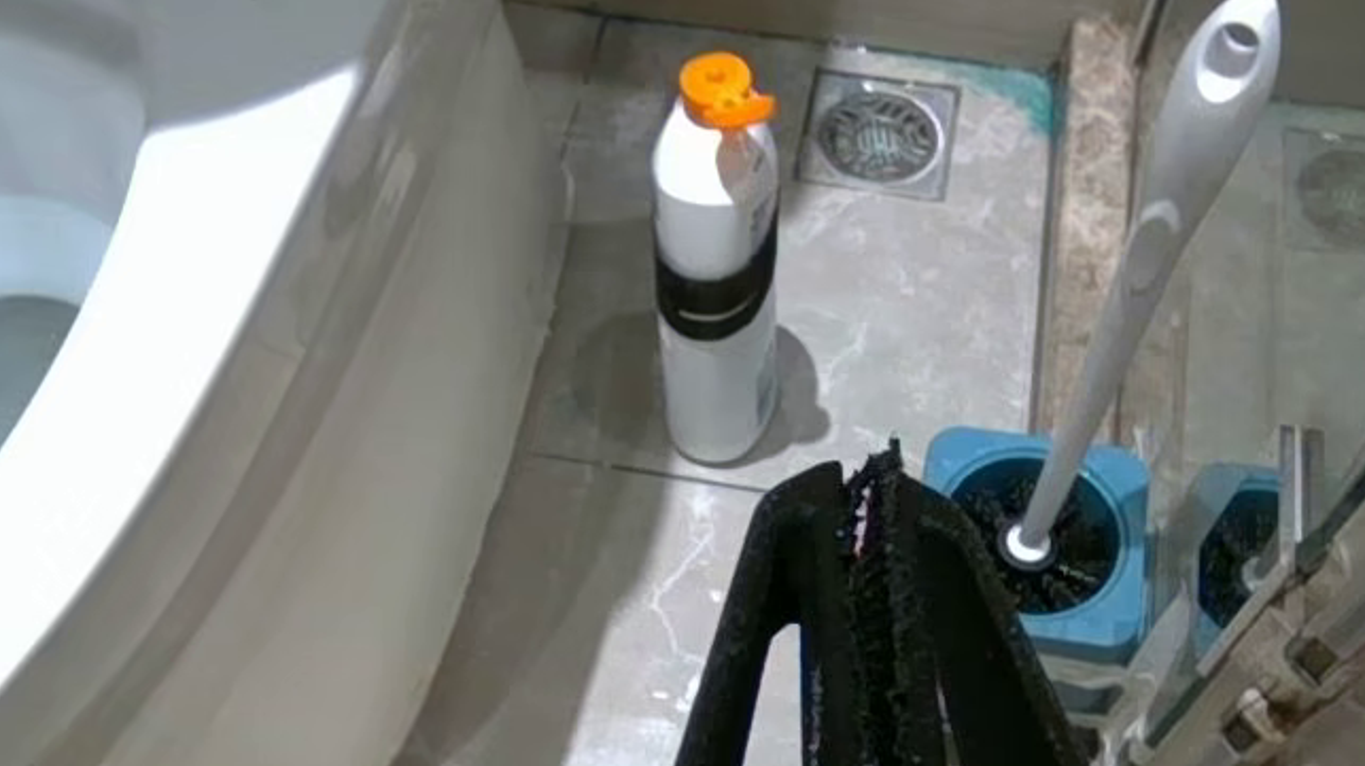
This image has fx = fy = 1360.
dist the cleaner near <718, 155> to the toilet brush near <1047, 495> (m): 0.20
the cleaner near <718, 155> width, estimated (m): 0.06
